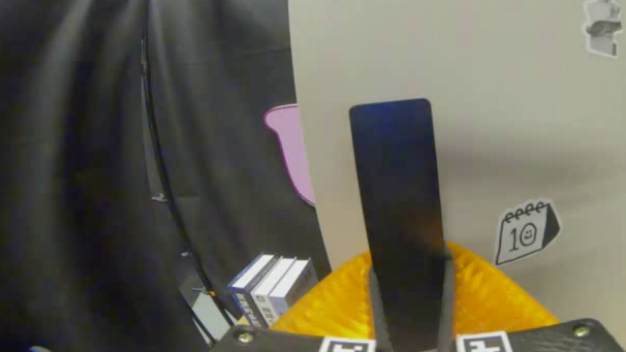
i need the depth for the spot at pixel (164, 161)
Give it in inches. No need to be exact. It's 35 inches away.
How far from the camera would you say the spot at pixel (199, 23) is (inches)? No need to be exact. Estimated at 30 inches.
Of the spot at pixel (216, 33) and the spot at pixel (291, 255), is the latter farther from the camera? yes
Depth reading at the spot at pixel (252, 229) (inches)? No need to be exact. 34 inches or so.
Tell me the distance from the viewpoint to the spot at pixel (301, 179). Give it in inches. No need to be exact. It's 31 inches away.
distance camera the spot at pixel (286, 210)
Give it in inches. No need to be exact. It's 32 inches away.
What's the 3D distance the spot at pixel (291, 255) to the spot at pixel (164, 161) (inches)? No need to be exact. Just about 17 inches.
